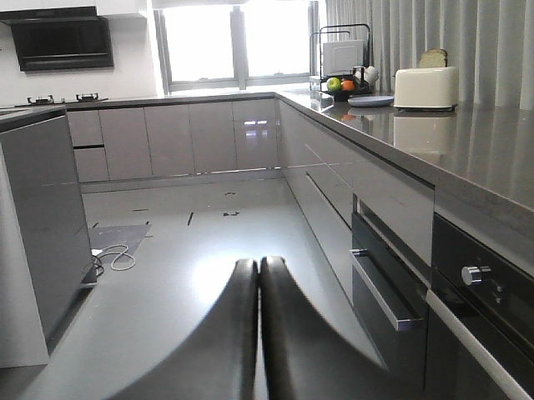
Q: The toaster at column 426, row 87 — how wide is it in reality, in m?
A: about 0.146 m
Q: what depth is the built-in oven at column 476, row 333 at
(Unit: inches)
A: about 27.7 in
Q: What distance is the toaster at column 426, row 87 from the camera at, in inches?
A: about 60.9 in
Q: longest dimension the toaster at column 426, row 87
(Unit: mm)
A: about 224 mm
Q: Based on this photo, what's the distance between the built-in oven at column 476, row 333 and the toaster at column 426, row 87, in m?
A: about 1.073 m
